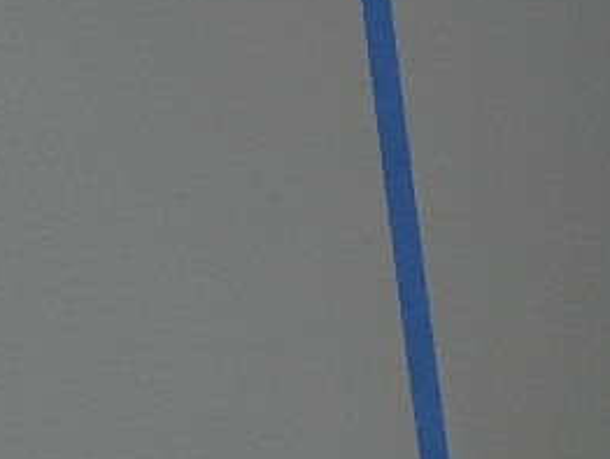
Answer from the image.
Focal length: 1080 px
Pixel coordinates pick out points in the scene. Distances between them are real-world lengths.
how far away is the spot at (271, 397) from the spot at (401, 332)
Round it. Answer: Roughly 5 cm in a straight line.
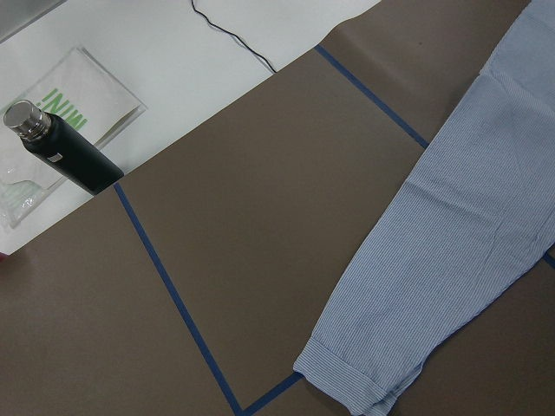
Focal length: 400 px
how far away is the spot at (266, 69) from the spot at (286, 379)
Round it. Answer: Roughly 59 cm in a straight line.
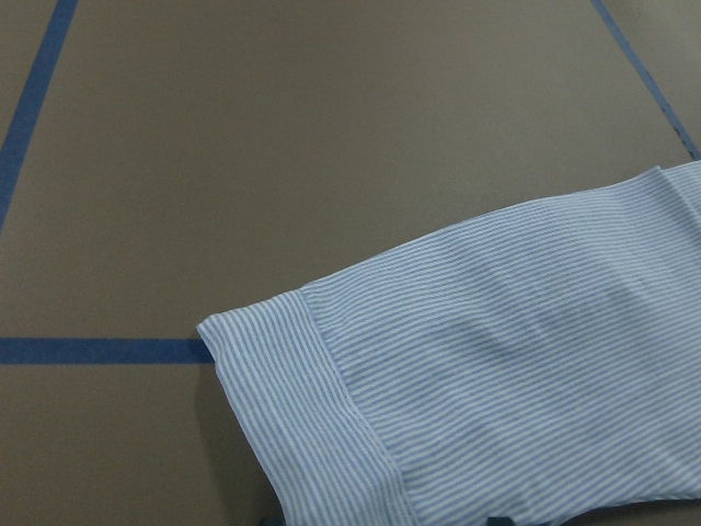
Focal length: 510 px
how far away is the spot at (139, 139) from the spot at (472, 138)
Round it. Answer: Roughly 18 cm in a straight line.
